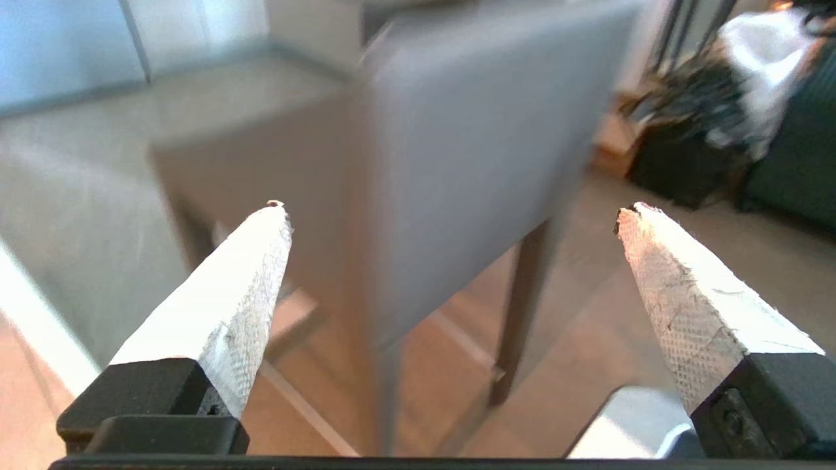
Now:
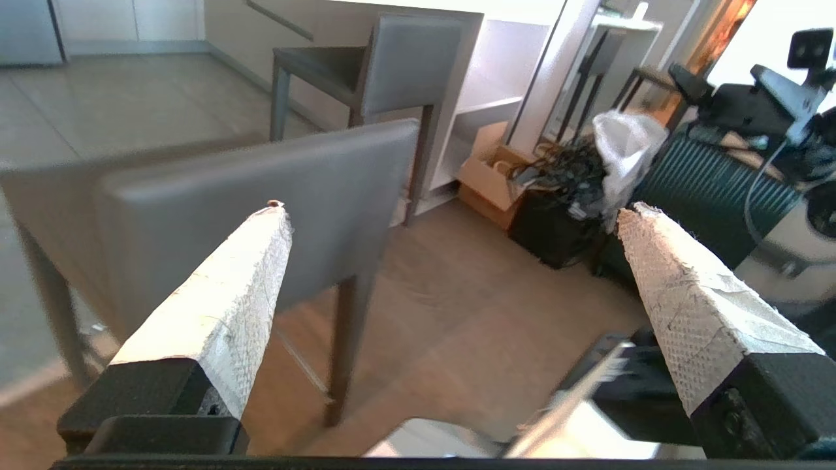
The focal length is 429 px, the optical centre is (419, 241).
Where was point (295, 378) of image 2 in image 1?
[442, 357]
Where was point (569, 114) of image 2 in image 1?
[669, 40]
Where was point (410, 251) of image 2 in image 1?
hidden
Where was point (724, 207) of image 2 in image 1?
out of view
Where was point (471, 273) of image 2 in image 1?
[597, 227]
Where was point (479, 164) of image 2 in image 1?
hidden
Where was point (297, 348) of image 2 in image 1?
[436, 325]
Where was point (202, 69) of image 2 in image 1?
[270, 65]
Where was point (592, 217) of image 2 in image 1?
[738, 142]
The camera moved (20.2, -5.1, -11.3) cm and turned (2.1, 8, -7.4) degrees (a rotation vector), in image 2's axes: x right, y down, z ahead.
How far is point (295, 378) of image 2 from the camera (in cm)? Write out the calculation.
Same point in image 1: (442, 357)
Lens distortion: small
Corrected for the turn = (442, 357) rotated by (-2.1, -8, 7.4) degrees = (366, 373)
Shift in x = 366 - 295 = 71 px
Pixels from centre = 366 - 419 = -53 px
Depth = (focal length * move right - pixels from centre * move ahead) / shift = (429 * 20.2 - (-53) * (-11.3)) / 71 = (8665.8 - 598.9) / 71 = 8066.9 / 71 = 113.6 cm
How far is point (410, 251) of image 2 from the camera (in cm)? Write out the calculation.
Same point in image 1: hidden, so can't triangulate
Depth ≈ 167.7 cm
